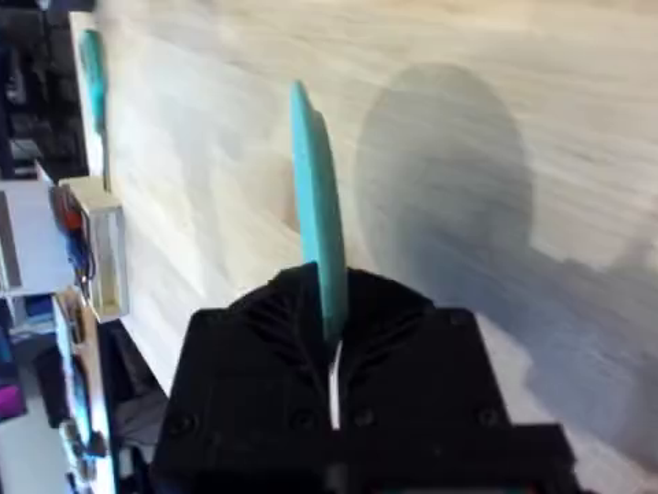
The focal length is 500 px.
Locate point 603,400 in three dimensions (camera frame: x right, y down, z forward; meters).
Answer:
(0.102, 0.057, 0.186)

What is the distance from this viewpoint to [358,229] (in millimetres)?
279

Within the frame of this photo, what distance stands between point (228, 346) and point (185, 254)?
36.5 centimetres

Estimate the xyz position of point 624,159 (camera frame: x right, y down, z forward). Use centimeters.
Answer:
(9.5, -2.8, 16.2)

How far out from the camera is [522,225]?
0.197 m

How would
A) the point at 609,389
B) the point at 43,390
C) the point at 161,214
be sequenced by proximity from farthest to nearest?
the point at 43,390
the point at 161,214
the point at 609,389

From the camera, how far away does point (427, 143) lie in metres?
0.226

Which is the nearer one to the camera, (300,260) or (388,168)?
(388,168)

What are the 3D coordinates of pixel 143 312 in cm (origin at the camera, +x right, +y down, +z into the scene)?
(-25.2, 8.8, 68.3)

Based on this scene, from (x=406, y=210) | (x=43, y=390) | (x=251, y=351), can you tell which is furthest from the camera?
(x=43, y=390)

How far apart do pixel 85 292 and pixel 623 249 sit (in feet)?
2.478

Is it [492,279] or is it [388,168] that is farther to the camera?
[388,168]

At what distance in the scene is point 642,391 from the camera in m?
0.175

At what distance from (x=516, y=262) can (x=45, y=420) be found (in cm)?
327.4

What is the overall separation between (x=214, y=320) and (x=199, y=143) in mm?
291

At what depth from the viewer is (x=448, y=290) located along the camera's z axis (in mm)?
236

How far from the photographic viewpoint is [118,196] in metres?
0.668

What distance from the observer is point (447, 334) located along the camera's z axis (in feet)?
0.518

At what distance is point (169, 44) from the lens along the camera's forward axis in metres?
0.432

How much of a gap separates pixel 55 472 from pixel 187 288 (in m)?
2.814

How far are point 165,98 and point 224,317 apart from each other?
357mm

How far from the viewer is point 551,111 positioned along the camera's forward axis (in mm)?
177
